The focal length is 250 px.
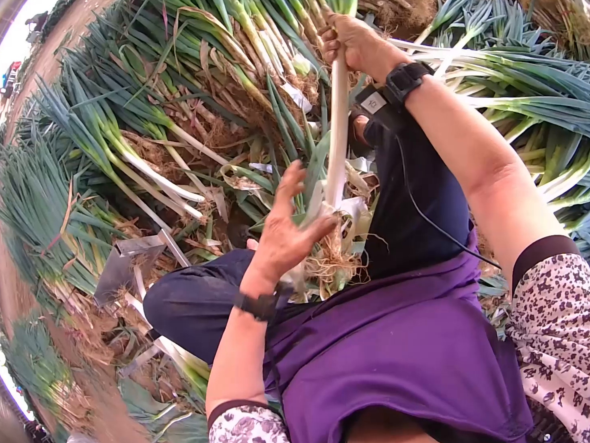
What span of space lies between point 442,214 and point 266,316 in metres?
0.287

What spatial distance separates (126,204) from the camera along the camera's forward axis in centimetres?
82.3

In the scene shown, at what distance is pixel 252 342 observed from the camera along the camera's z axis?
296 millimetres

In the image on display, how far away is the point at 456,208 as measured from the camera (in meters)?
0.317

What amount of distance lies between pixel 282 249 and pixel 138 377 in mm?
1470

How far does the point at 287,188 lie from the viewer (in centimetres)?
32.3

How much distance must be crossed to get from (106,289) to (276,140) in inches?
28.38

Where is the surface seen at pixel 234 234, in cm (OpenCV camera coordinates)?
(-20.8, 4.5, 83.5)

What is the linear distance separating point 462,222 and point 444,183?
0.068 metres

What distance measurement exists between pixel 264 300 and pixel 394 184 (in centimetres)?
24.2

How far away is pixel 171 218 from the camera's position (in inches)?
35.58

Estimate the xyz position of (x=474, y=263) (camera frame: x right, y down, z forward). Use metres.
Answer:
(0.285, 0.064, 0.314)

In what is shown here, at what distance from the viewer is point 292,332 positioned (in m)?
0.364

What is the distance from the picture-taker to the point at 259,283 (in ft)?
1.008

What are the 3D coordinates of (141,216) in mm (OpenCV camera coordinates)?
(-621, -25, 864)

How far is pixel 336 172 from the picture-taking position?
33.2cm

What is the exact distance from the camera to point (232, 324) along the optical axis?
11.75 inches
